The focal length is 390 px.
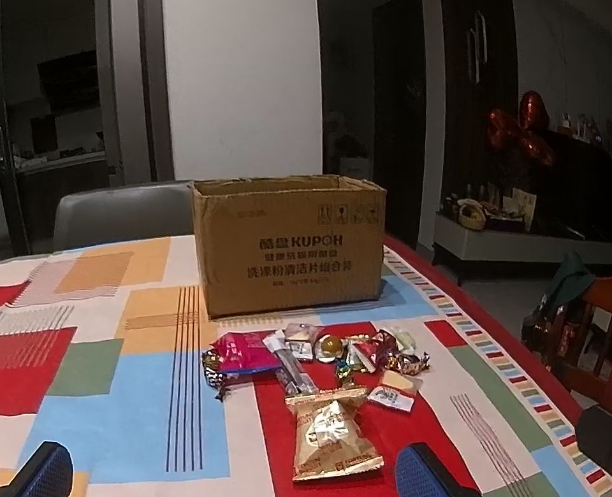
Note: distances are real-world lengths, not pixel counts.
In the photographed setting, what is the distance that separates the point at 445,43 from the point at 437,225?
129.8 centimetres

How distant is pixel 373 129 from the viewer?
3721 millimetres

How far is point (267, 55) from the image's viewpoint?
1420 millimetres

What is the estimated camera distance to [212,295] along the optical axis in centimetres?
46.0

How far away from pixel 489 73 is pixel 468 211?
1053mm

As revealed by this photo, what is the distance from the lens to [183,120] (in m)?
1.425

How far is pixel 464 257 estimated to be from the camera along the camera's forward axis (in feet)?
7.846

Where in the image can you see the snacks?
(331, 346)

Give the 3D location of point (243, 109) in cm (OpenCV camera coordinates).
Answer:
(-22.4, -55.4, 147.1)

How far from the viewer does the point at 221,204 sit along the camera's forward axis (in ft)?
1.411

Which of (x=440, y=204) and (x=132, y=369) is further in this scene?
(x=440, y=204)

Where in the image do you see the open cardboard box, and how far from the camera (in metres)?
(290, 245), 0.470 metres

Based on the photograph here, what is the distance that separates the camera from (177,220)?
849mm

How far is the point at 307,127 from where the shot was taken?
155.4 cm

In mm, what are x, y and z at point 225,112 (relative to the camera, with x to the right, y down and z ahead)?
(-291, -544, 1456)

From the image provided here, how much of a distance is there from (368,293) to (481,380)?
200mm

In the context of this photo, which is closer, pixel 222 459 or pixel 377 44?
pixel 222 459

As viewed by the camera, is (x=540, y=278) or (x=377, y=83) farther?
(x=377, y=83)

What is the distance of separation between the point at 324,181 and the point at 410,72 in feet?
9.089
